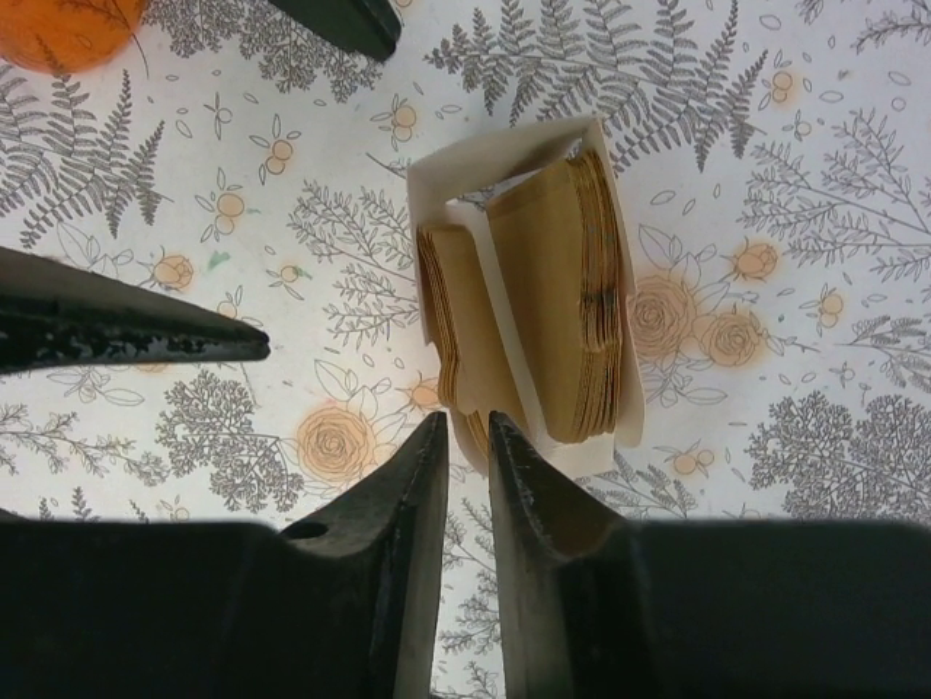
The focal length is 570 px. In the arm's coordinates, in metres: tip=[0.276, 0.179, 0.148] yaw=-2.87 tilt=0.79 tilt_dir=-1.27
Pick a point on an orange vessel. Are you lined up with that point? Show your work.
Orange vessel: at (47, 35)
Spot straight below the gripper: (468, 408)
Error right in the picture ≈ -0.198 m
Error up in the picture ≈ 0.161 m
Picture right, in the arm's axes = (cos(yaw), sin(yaw)) = (cos(-2.87), sin(-2.87)) = (-0.963, -0.268)
Picture up, in the arm's axes = (-sin(yaw), cos(yaw)) = (0.268, -0.963)
Move = error right × picture right + error up × picture up = -0.198 × (-0.963, -0.268) + 0.161 × (0.268, -0.963) = (0.234, -0.102) m
Goal = tip + move = (0.276, 0.179) + (0.234, -0.102) = (0.510, 0.077) m
Distance to move = √(0.234² + (-0.102)²) = 0.255 m
Lined up (within 0.02 m)? 0.255 ≥ 0.02, so no
